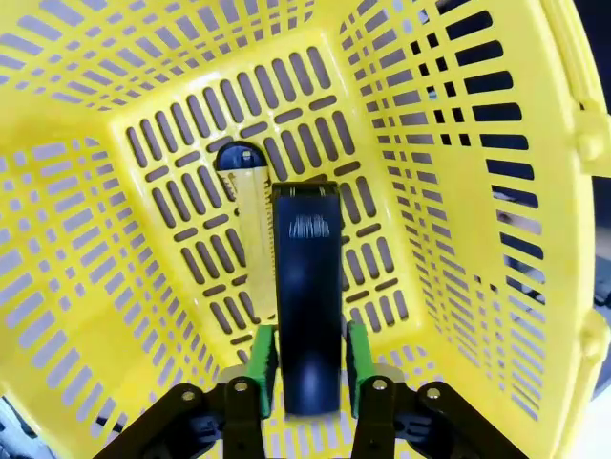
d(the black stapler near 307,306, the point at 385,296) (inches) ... 7.4
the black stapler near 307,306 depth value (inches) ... 5.0
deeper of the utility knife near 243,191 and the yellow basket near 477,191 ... utility knife
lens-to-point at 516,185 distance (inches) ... 4.9
